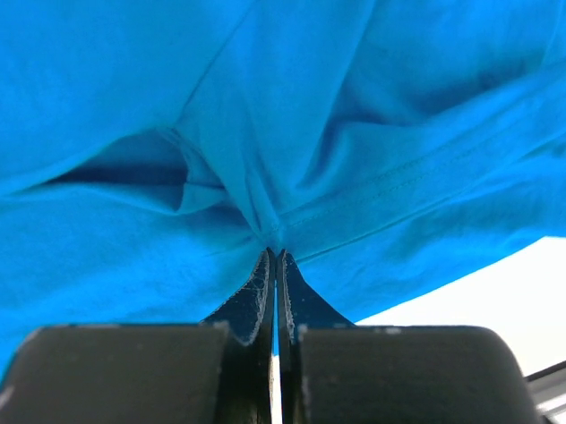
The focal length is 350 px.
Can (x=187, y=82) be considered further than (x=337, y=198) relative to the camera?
No

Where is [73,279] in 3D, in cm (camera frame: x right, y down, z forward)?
(-8.7, 2.8, 14.4)

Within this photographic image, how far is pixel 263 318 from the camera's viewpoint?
0.267 ft

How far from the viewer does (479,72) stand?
0.154 meters

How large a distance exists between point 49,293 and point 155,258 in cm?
4.5

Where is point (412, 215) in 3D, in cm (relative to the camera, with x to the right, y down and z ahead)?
(6.3, 0.2, 17.1)

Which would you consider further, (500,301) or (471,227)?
(500,301)

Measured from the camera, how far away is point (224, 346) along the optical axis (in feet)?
0.113

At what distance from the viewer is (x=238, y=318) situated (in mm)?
81

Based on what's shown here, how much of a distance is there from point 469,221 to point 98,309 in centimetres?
18.4

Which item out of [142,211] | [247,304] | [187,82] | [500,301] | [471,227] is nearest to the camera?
[247,304]

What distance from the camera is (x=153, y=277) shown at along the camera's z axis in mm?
154

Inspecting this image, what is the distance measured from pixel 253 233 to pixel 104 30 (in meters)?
0.093

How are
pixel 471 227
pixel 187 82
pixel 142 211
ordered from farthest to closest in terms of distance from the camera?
pixel 471 227 > pixel 142 211 > pixel 187 82

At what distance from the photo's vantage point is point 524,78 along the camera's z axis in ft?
0.519

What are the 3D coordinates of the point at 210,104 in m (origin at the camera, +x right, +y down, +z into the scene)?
(-0.026, -0.039, 0.128)

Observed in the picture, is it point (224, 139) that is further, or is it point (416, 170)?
point (416, 170)

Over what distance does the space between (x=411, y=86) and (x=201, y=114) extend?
90mm

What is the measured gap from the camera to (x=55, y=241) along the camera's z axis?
138mm

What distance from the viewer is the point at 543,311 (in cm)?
23.4

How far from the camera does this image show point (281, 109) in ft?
0.441

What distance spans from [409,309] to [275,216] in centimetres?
10.7
